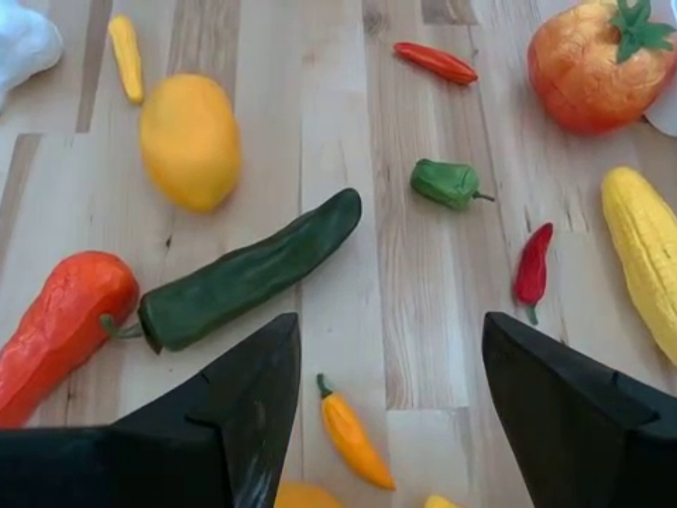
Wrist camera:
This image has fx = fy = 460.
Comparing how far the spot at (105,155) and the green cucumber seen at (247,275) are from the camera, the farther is the spot at (105,155).
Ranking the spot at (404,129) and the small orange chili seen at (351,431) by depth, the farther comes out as the spot at (404,129).
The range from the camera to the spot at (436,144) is 29 centimetres.
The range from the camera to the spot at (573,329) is 25 centimetres.
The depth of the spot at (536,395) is 8 centimetres.
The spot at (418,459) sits 23 centimetres from the camera.
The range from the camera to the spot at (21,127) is 29 centimetres.
